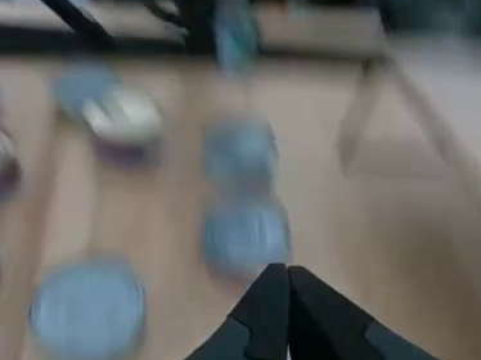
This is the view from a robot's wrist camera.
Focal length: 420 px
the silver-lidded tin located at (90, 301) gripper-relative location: left: 13.6 cm; down: 12.6 cm; forward: 18.4 cm
